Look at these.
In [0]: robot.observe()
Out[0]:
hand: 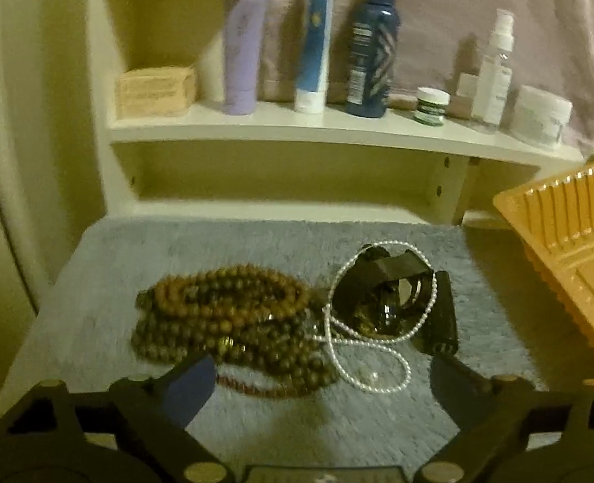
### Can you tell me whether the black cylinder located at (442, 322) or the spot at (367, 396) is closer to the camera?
The spot at (367, 396)

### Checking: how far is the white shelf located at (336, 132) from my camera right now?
32.9 cm

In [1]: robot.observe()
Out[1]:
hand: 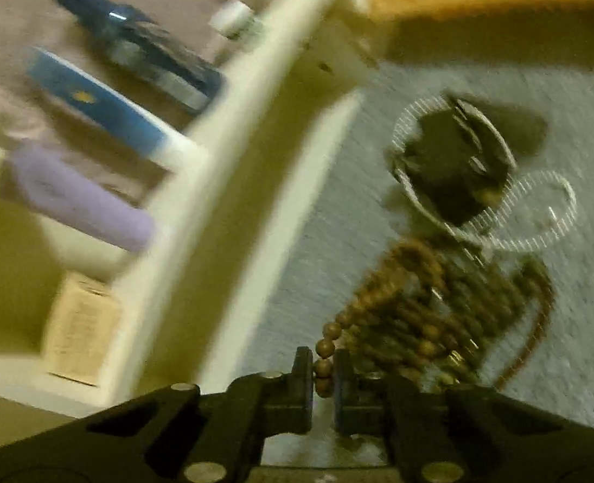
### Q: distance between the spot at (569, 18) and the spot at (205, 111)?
28.8 cm

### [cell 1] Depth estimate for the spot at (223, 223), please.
36.8 cm

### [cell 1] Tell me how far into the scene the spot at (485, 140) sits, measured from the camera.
21.0 cm

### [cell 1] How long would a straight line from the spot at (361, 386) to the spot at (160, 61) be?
25.2 cm

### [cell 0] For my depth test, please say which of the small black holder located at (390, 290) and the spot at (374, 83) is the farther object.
The spot at (374, 83)

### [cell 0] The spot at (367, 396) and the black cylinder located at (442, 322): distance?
7.5 cm

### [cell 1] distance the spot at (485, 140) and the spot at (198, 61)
20.6 cm

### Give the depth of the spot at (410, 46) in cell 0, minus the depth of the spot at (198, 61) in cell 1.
8.7 cm

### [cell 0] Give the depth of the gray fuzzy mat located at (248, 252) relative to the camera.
33.6 cm

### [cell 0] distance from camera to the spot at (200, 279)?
29.0 cm

